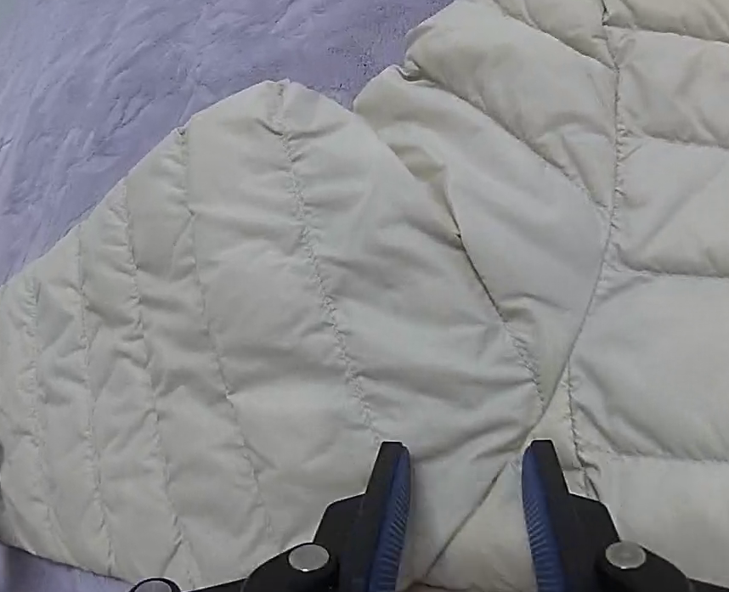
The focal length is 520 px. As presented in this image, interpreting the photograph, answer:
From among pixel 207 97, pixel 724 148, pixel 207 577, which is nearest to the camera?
pixel 724 148

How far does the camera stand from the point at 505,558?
0.109 meters

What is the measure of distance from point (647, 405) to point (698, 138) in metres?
0.078

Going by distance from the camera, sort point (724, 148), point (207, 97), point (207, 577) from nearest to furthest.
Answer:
point (724, 148)
point (207, 577)
point (207, 97)

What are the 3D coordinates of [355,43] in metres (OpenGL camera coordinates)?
(-0.008, 0.114, -0.217)

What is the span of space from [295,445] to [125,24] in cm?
36.6

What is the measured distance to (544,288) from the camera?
123 millimetres

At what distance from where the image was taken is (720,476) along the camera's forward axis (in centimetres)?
9.3

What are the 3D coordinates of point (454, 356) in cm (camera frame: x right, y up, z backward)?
(2.2, -1.5, -12.6)

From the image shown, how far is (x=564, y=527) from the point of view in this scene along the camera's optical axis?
8.1 centimetres

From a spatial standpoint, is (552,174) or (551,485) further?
(552,174)

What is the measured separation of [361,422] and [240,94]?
0.116 metres

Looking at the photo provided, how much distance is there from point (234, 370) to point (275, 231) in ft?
0.138

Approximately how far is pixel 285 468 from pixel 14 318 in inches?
7.27

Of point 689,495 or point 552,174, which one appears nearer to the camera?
point 689,495

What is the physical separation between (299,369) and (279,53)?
169mm

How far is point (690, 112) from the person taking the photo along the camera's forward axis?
122 millimetres

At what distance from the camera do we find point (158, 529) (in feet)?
0.532

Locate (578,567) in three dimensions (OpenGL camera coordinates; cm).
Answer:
(3.3, -4.4, -7.1)

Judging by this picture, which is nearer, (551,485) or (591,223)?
(551,485)

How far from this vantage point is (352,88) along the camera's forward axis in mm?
206

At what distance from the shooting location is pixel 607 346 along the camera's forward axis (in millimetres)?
114

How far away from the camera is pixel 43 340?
0.210 metres
